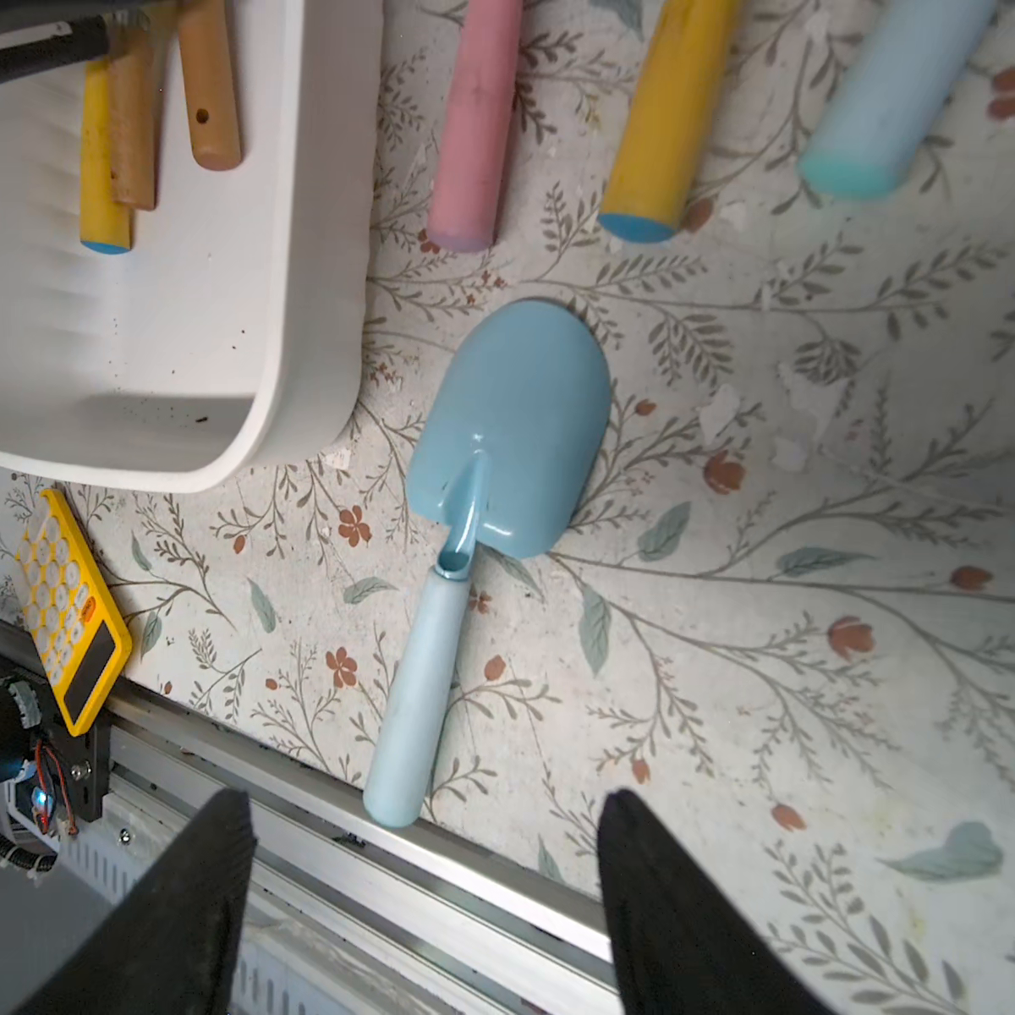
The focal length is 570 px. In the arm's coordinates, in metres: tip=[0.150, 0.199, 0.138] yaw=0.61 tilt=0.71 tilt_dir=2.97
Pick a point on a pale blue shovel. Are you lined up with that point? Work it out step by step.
Pale blue shovel: pixel (508, 441)
Going straight down, the gripper lands at: (618, 655)
Gap right in the picture ≈ -0.034 m
Gap up in the picture ≈ 0.071 m
Picture right, in the arm's axes = (cos(yaw), sin(yaw)) = (cos(0.61), sin(0.61)) = (0.820, 0.573)
Picture up, in the arm's axes = (-sin(yaw), cos(yaw)) = (-0.573, 0.820)
Move = gap right * picture right + gap up * picture up = -0.034 * (0.820, 0.573) + 0.071 * (-0.573, 0.820) = (-0.069, 0.039) m
Target = tip + move = (0.150, 0.199) + (-0.069, 0.039) = (0.081, 0.238) m
Distance to move = sqrt((-0.069)^2 + 0.039^2) = 0.079 m
Lined up (within 0.02 m)? 0.079 >= 0.02, so no
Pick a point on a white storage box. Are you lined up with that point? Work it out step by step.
White storage box: pixel (164, 364)
Going straight down, the gripper lands at: (618, 655)
Gap right in the picture ≈ -0.250 m
Gap up in the picture ≈ 0.124 m
Picture right, in the arm's axes = (cos(yaw), sin(yaw)) = (cos(0.61), sin(0.61)) = (0.820, 0.573)
Picture up, in the arm's axes = (-sin(yaw), cos(yaw)) = (-0.573, 0.820)
Move = gap right * picture right + gap up * picture up = -0.250 * (0.820, 0.573) + 0.124 * (-0.573, 0.820) = (-0.276, -0.042) m
Target = tip + move = (0.150, 0.199) + (-0.276, -0.042) = (-0.126, 0.157) m
Distance to move = sqrt((-0.276)^2 + (-0.042)^2) = 0.279 m
Lined up (within 0.02 m)? 0.279 >= 0.02, so no
